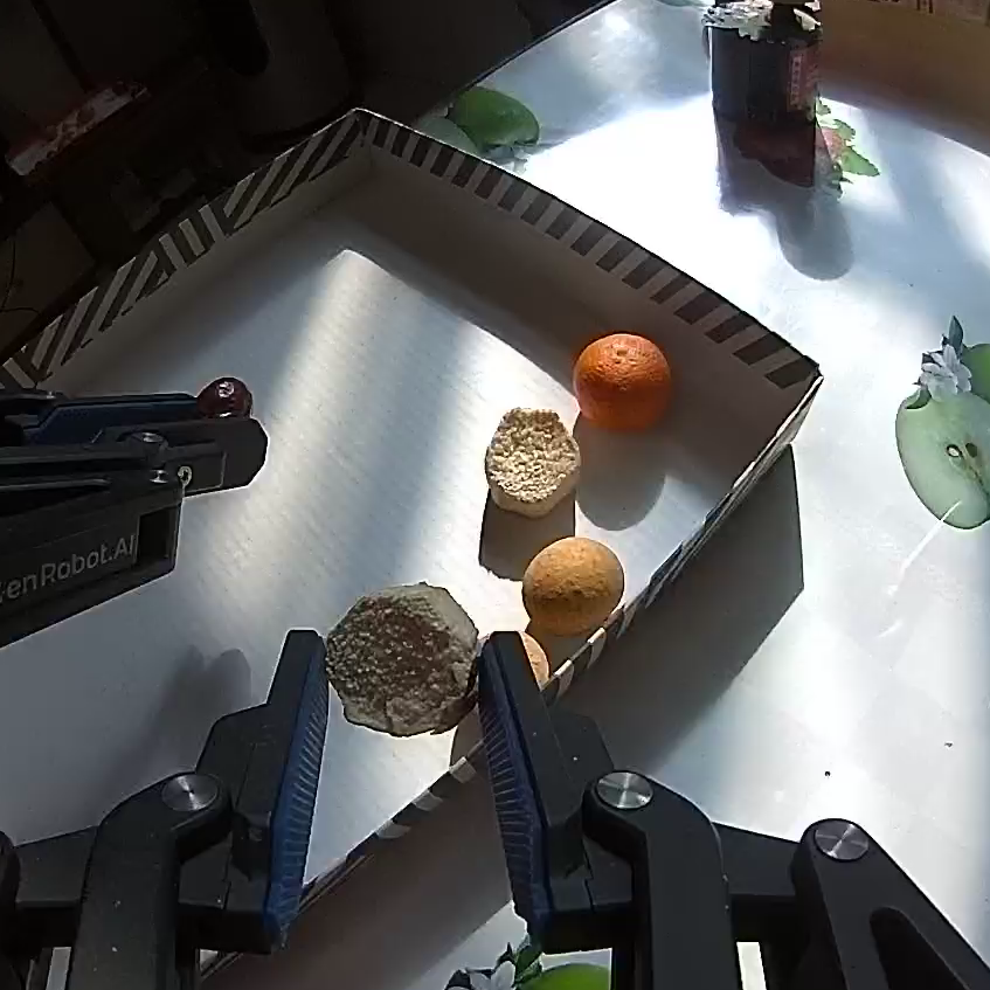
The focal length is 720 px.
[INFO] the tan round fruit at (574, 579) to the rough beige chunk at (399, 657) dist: 7.8 cm.
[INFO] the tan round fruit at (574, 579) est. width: 2.7 cm.
